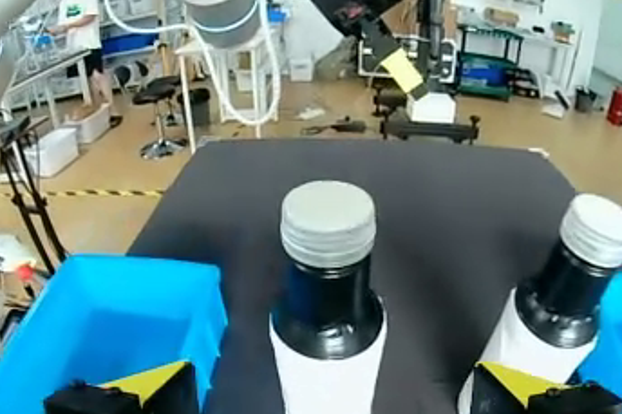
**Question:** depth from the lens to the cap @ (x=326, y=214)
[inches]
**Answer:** around 5.9 inches

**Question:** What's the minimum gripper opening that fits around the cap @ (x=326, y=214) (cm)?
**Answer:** around 3.7 centimeters

